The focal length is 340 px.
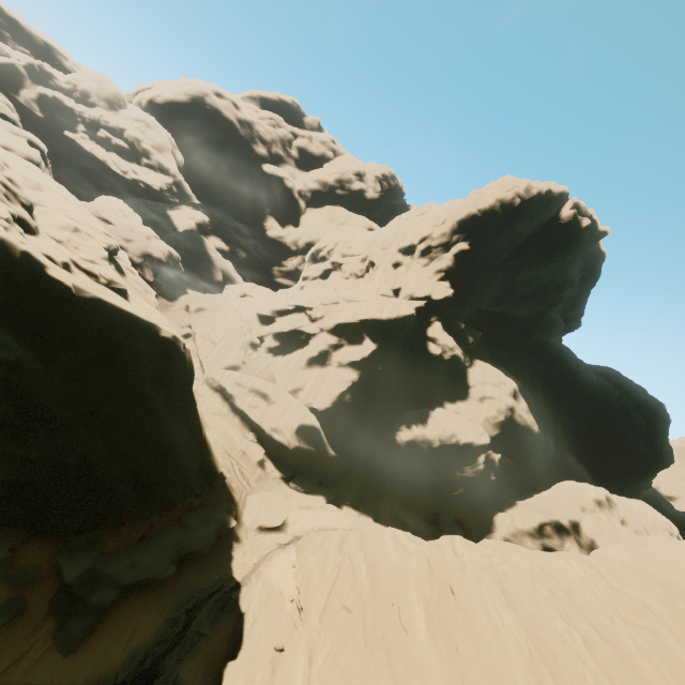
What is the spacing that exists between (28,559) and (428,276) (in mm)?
41312

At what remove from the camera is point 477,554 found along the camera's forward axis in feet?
47.3

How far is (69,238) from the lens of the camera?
49.7 feet

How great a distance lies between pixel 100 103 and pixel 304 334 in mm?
71382

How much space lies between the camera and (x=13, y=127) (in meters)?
29.9

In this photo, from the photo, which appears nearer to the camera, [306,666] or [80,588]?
[306,666]

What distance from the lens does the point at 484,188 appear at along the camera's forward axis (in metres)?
44.0

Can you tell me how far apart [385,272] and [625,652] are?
4070 cm

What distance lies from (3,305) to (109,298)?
3523 mm

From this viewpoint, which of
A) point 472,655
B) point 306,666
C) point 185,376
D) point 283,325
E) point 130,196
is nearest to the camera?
point 472,655

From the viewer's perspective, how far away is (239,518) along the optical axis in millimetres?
22609

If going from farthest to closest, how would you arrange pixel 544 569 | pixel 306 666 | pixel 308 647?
pixel 544 569 → pixel 308 647 → pixel 306 666

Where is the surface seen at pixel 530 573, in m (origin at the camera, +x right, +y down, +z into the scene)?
(7.81, 9.59, 14.23)

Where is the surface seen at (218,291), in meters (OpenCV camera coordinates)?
(-25.96, -10.68, 71.94)

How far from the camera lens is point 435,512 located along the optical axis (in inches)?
1412

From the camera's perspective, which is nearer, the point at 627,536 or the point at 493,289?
the point at 627,536

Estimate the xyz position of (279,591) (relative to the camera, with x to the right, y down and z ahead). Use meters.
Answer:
(-3.37, 13.40, 18.44)

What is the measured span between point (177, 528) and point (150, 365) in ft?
30.2

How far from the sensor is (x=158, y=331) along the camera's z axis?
659 inches

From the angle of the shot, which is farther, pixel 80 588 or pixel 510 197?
pixel 510 197

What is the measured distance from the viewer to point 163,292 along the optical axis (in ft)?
167

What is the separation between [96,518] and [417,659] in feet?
44.1

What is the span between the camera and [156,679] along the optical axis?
1369cm
